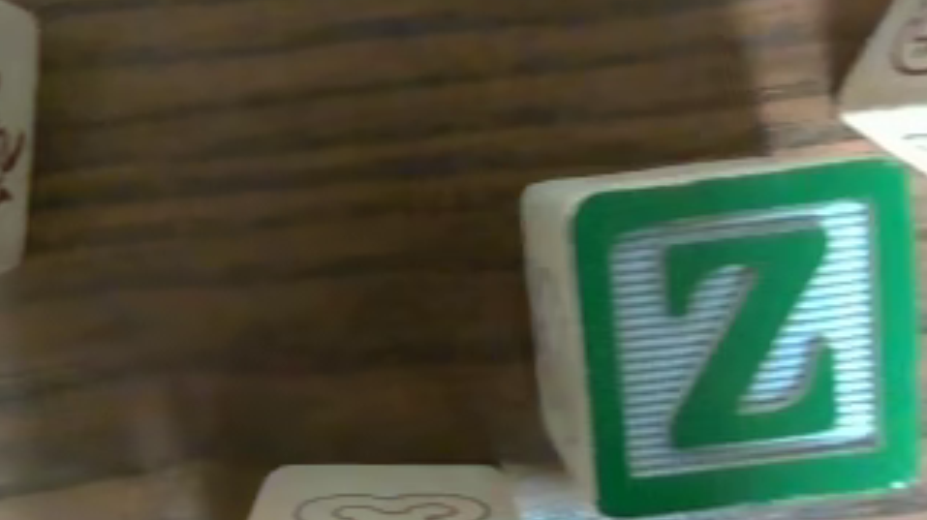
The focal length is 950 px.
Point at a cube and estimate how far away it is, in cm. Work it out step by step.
Location: (719, 271)
Endpoints: (711, 166), (745, 502)
Size in pixels = √((745 - 711)² + (502 - 166)²) = 338 px
True size ≈ 3.0 cm
Distance = focal length × true size / size in pixels = 950 × 3.0 / 338 = 8.4 cm
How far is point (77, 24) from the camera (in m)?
0.106
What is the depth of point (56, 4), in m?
0.106
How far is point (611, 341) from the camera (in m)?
0.082
